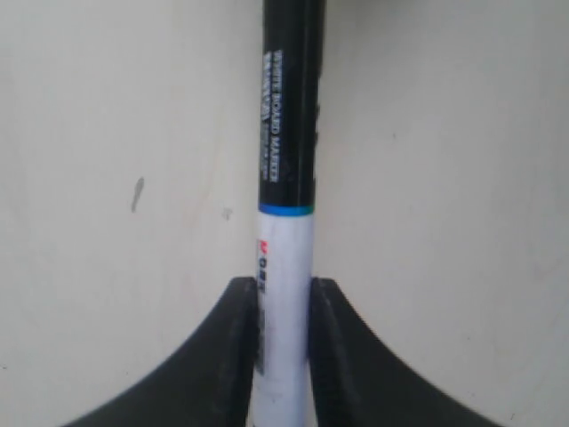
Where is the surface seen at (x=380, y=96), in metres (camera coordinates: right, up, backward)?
(0.030, 0.030, -0.138)

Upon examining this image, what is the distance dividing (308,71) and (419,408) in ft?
0.23

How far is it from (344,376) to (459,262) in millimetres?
93

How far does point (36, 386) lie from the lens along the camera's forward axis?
182 millimetres

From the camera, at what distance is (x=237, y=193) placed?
0.494ft

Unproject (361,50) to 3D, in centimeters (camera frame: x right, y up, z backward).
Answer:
(2.4, 4.4, -13.4)

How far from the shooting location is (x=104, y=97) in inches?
5.70

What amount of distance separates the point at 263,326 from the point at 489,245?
0.08 meters

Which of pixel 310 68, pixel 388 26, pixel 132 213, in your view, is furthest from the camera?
pixel 132 213

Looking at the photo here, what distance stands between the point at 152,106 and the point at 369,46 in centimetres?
7.2

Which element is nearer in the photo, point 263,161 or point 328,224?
point 263,161

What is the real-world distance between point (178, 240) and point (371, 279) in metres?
0.07

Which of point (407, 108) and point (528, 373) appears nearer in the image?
point (407, 108)

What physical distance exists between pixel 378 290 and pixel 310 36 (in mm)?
95

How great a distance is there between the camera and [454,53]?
132 mm

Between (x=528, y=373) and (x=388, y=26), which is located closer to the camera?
(x=388, y=26)

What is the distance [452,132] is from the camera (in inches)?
5.47

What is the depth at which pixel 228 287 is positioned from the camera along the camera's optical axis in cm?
10.8

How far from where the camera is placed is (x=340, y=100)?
13.9cm

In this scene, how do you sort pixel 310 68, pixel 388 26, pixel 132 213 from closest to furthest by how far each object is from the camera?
pixel 310 68, pixel 388 26, pixel 132 213

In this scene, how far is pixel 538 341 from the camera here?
15.7cm

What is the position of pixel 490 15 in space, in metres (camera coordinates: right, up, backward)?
(0.060, 0.052, -0.129)

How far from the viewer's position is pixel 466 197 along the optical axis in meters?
0.14
